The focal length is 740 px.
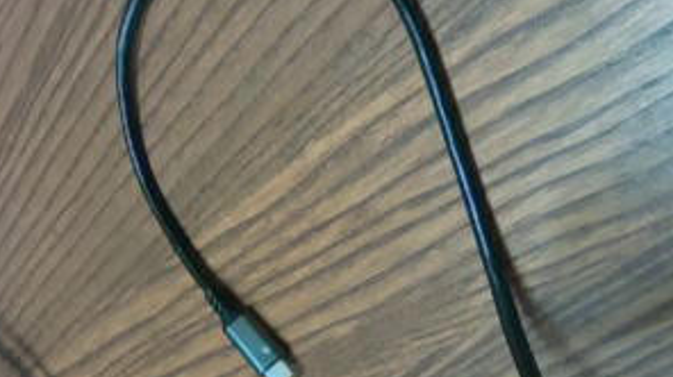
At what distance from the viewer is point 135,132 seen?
28.0 centimetres

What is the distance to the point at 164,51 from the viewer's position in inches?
10.47

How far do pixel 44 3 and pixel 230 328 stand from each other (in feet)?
0.485

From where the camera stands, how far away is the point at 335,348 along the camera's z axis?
234 millimetres

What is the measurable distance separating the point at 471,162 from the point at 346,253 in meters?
0.053

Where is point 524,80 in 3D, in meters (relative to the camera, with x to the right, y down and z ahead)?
(0.047, -0.027, 0.181)

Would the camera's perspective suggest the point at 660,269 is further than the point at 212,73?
No

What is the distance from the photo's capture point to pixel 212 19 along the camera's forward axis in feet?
0.817

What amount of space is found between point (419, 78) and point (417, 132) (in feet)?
0.048

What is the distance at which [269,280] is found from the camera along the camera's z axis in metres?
0.249

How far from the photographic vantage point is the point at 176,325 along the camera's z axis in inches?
11.19

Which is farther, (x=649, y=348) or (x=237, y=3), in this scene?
(x=237, y=3)

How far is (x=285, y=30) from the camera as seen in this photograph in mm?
230

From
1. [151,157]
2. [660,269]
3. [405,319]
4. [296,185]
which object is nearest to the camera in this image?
[660,269]

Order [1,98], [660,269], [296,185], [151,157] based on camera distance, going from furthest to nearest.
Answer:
[1,98] → [151,157] → [296,185] → [660,269]

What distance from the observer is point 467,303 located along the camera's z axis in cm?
20.0

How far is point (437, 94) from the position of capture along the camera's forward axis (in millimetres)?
196

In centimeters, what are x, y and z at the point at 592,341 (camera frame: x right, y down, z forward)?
(6.4, 3.9, 17.7)

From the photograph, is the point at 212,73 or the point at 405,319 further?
the point at 212,73

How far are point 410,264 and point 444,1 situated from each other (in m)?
0.073

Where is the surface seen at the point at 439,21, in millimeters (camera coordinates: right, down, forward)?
(28, -43, 195)

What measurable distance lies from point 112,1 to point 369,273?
139 millimetres

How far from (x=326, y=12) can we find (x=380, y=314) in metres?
0.089
